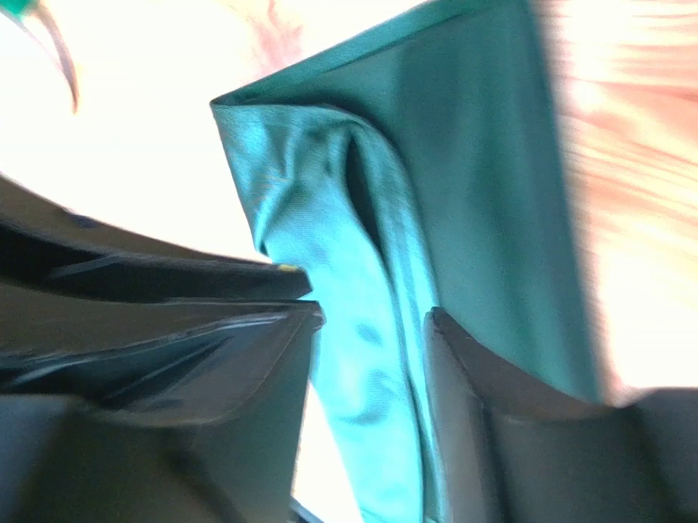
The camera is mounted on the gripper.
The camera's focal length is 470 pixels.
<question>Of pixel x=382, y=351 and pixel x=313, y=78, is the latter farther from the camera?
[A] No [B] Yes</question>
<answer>A</answer>
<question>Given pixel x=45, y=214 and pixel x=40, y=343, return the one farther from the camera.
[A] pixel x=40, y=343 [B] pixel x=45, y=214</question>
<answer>B</answer>
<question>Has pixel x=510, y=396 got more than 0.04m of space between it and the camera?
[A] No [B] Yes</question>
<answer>B</answer>
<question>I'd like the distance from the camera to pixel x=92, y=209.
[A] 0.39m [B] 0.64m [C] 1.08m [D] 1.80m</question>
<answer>A</answer>
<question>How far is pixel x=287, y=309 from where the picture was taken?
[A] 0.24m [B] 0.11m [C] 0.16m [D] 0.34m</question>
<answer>C</answer>
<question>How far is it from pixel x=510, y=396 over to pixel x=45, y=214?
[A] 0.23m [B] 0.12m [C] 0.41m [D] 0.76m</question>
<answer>B</answer>
